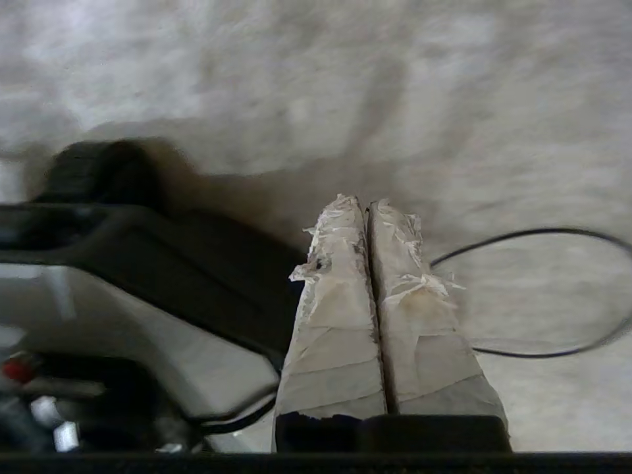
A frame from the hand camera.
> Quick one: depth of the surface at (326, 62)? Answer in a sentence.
The image puts the surface at (326, 62) at a depth of 41.9 cm.
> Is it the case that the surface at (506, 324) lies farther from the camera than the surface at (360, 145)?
Yes.
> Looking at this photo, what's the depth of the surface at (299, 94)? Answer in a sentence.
The camera is separated from the surface at (299, 94) by 44.2 cm.
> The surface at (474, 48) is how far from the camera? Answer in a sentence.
The surface at (474, 48) lies at roughly 38.5 cm from the camera.
